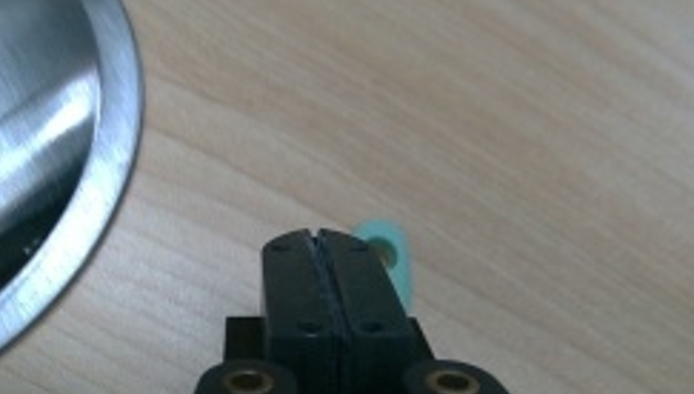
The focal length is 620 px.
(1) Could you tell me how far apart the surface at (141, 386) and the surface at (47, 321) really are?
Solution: 0.024 m.
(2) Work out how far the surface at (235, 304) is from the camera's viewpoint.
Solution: 0.130 m.
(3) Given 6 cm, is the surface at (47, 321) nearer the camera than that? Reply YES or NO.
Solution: NO.
